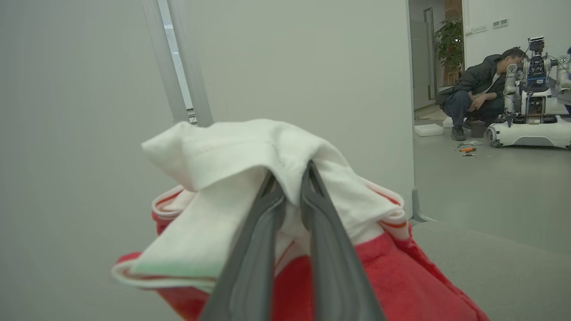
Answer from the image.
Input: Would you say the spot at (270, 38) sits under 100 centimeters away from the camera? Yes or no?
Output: Yes.
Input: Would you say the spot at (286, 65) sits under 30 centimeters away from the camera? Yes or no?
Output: No.
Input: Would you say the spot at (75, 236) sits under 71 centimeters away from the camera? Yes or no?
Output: Yes.
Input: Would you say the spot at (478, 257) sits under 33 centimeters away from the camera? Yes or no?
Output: No.
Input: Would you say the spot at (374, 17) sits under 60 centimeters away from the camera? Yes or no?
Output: No.
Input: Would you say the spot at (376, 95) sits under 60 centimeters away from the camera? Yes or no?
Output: No.
